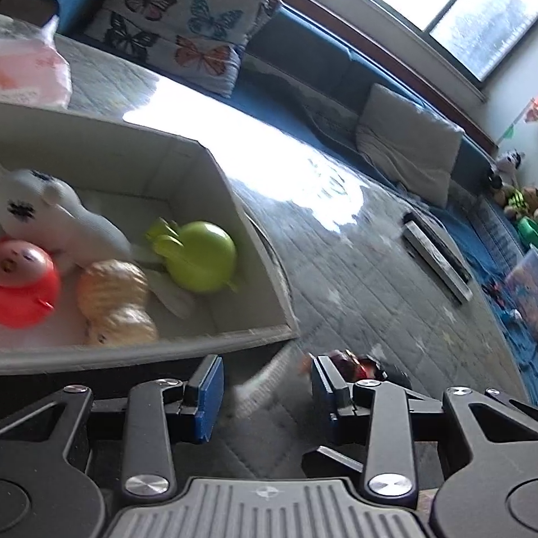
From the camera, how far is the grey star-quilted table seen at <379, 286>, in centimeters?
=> 48.9 cm
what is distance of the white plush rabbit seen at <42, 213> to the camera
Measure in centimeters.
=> 22.3 cm
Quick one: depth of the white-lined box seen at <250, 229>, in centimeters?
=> 29.4 cm
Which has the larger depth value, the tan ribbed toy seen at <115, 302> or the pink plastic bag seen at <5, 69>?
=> the pink plastic bag
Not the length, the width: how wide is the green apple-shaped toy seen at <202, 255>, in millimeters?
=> 54 mm
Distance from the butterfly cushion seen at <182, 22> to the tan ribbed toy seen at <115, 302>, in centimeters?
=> 144.8 cm
